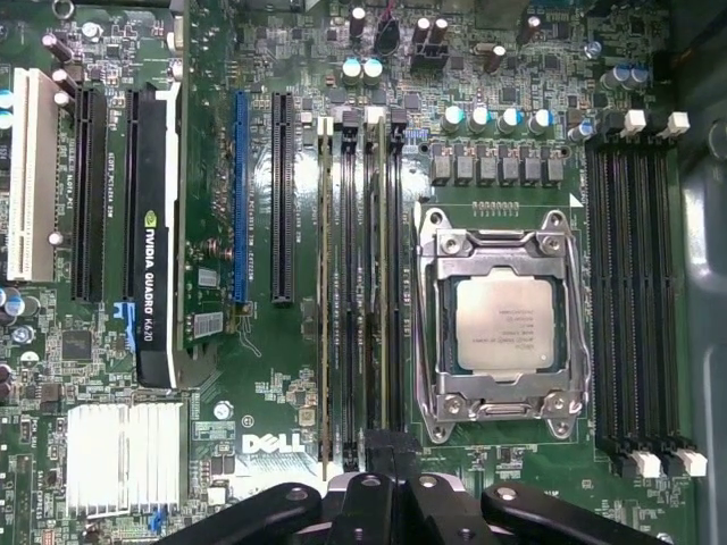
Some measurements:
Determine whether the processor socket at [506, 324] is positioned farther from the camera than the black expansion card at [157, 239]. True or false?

True.

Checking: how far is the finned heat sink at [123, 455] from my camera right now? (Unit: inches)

7 in.

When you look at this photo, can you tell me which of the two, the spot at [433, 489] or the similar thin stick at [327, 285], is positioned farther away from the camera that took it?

The similar thin stick at [327, 285].

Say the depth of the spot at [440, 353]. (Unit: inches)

8 in.

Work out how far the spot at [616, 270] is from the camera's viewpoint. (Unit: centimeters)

21 cm.

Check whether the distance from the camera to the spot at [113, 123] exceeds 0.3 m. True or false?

False.

